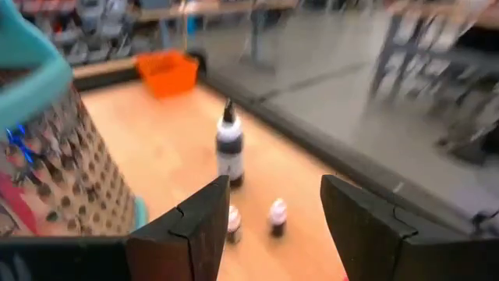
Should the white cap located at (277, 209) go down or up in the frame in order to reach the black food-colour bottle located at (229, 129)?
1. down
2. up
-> 2
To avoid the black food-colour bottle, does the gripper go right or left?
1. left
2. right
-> 2
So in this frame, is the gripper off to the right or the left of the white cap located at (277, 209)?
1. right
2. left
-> 2
